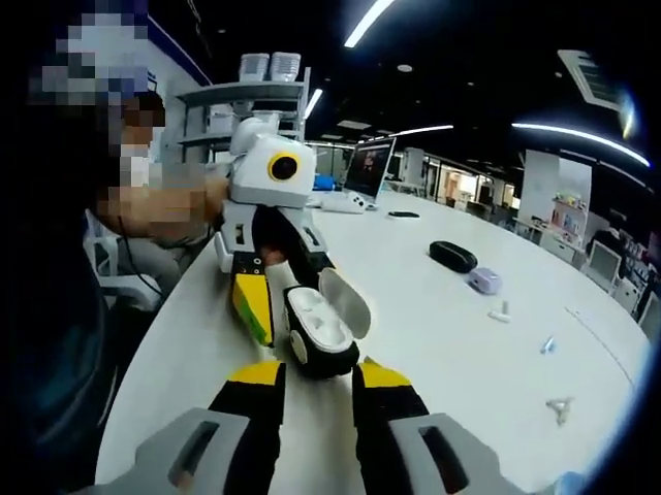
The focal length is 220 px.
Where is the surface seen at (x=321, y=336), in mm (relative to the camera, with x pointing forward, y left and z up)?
(116, 0, -42)

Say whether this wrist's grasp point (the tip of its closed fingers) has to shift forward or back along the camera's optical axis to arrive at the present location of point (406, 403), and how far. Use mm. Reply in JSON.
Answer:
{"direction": "back", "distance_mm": 64}

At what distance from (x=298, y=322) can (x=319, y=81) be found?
4.223m

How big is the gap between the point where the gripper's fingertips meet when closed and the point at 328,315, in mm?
24

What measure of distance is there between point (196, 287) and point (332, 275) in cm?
16.1

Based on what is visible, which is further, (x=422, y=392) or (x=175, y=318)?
(x=175, y=318)

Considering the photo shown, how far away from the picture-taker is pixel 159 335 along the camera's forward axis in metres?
0.137

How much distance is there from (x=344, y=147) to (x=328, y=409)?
20.215ft

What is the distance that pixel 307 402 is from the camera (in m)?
0.110

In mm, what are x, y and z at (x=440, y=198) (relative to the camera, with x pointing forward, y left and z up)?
(4965, -3115, 1658)

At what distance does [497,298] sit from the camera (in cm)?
22.1

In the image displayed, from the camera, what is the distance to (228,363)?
5.10 inches

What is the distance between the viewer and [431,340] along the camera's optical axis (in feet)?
0.526

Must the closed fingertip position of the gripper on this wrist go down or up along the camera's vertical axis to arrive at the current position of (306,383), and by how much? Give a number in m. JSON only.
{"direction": "down", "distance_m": 0.022}

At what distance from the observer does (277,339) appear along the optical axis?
15.8 cm

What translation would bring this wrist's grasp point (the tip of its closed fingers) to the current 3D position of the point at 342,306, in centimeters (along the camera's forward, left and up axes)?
(0.4, -0.1, 2.7)

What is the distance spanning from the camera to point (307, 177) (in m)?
0.189

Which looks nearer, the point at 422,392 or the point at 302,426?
the point at 302,426

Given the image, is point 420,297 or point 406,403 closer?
point 406,403

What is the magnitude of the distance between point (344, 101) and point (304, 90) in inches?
108.66

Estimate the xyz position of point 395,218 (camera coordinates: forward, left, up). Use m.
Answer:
(0.604, -0.213, 0.127)

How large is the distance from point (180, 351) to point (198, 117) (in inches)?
129.88

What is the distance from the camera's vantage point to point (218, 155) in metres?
3.238

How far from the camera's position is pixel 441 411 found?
97 millimetres

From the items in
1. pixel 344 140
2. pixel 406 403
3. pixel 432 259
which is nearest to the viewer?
pixel 406 403

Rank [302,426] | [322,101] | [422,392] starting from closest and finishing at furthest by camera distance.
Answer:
[302,426] → [422,392] → [322,101]

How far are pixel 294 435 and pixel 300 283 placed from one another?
0.407 ft
